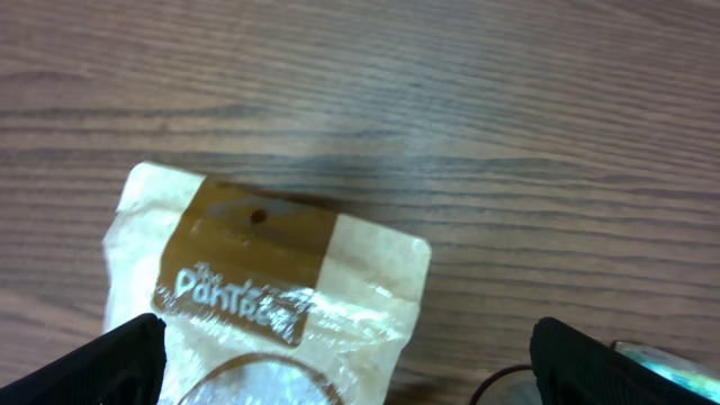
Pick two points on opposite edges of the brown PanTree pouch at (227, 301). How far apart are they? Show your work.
True size ~ 13.9 cm
Edges: (108, 268), (399, 349)
Size in the image = sqrt((399 - 108)**2 + (349 - 268)**2) = 302 px
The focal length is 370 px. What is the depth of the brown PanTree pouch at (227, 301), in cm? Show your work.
Distance from the camera = focal length * true size / size in the image = 370 * 13.9 / 302 = 17.0 cm
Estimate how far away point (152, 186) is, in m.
0.179
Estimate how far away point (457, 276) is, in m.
0.194
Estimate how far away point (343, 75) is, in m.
0.188
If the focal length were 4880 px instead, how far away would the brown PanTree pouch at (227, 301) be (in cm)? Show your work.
Distance from the camera = focal length * true size / size in the image = 4880 * 13.9 / 302 = 224.6 cm
